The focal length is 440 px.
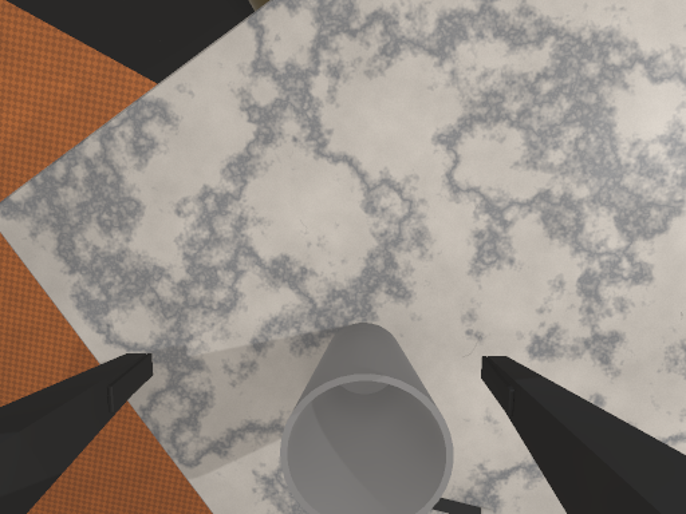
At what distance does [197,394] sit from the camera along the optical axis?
0.301 meters

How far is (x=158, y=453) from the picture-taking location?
1.108 m

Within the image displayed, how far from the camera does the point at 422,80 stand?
0.879 feet

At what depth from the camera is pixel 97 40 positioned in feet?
2.235

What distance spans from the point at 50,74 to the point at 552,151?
3.660ft

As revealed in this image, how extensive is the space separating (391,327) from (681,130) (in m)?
0.211

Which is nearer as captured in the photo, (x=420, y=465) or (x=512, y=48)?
(x=420, y=465)

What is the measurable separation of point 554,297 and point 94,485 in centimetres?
126.6

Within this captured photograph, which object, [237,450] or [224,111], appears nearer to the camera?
[224,111]

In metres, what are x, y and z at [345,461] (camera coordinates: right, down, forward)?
(0.001, 0.104, 0.227)

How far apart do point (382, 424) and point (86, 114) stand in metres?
1.043

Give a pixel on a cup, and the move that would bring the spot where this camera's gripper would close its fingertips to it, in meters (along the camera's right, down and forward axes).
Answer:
[366, 431], offset (0.022, 0.064, 0.106)

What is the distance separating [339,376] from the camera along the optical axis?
181 mm

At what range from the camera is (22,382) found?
3.595ft

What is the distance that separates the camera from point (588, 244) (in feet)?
0.911

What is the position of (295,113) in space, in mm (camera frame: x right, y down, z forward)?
(-29, -88, 273)

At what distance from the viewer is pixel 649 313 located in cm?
28.2

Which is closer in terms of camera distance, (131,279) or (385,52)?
(385,52)
